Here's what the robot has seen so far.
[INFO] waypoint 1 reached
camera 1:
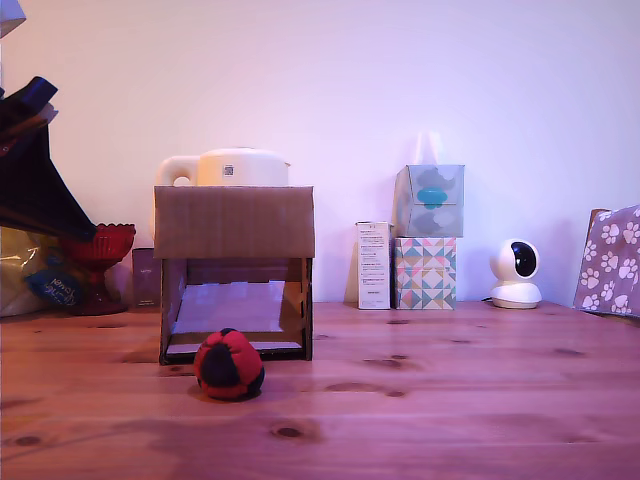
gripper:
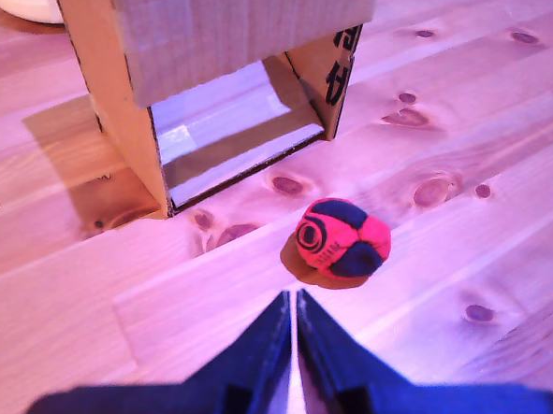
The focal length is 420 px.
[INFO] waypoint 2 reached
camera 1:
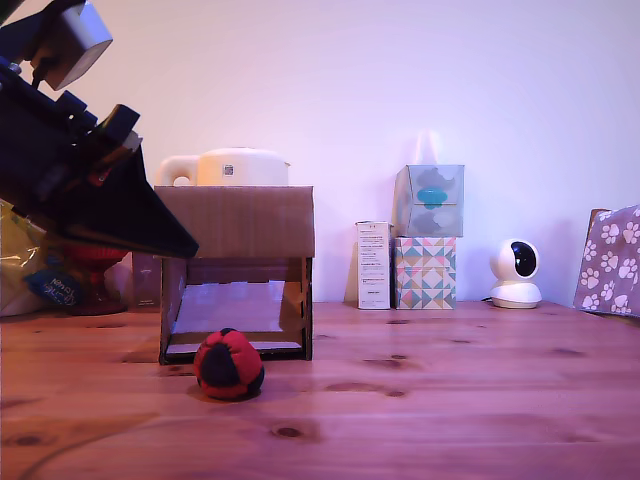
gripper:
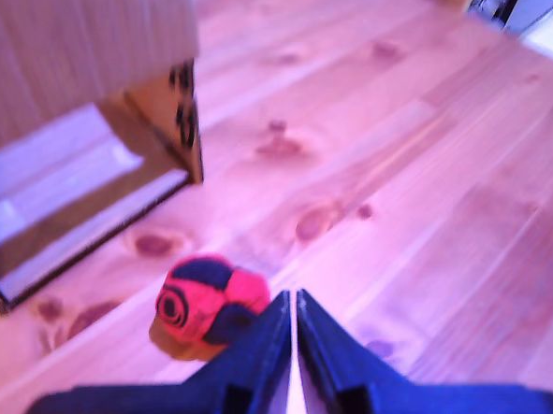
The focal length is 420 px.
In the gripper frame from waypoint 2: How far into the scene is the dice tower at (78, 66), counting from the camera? Depth: 7.1 inches.
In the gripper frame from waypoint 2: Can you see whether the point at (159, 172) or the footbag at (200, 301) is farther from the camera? My answer is the point at (159, 172).
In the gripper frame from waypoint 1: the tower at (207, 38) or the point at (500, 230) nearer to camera The tower at (207, 38), I think.
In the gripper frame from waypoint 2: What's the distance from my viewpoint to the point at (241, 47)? 16.9 inches, roughly.
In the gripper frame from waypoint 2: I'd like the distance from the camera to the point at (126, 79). Estimated at 8.0 inches.
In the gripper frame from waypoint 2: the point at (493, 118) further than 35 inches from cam No
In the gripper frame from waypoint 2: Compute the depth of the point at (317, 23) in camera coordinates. About 18.6 inches.
